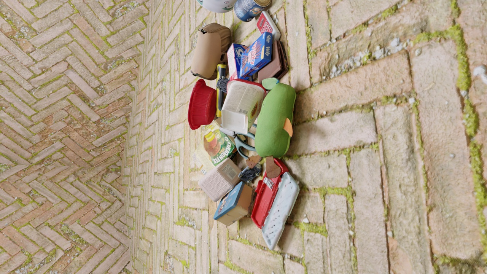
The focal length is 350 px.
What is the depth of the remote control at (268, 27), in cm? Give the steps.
Edge pixels: (261, 12), (278, 40)
Real size parallel to the image plane: about 9.6 cm
Apparent size = sqrt((278 - 261)^2 + (40 - 12)^2) = 33 px
Depth = focal length * real size / apparent size = 350 * 9.6 / 33 = 101.8 cm
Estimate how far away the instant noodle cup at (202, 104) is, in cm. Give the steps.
Edge pixels: (203, 79), (194, 129)
Real size parallel to the image plane: about 19.0 cm
Apparent size = sqrt((203 - 194)^2 + (129 - 79)^2) = 51 px
Depth = focal length * real size / apparent size = 350 * 19.0 / 51 = 130.4 cm
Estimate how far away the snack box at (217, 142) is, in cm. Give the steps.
Edge pixels: (194, 162), (233, 138)
Real size parallel to the image plane: about 15.5 cm
Apparent size = sqrt((233 - 194)^2 + (162 - 138)^2) = 46 px
Depth = focal length * real size / apparent size = 350 * 15.5 / 46 = 117.9 cm
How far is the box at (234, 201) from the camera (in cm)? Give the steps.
Edge pixels: (246, 183), (224, 224)
Real size parallel to the image plane: about 14.0 cm
Apparent size = sqrt((246 - 224)^2 + (224 - 183)^2) = 47 px
Depth = focal length * real size / apparent size = 350 * 14.0 / 47 = 104.3 cm
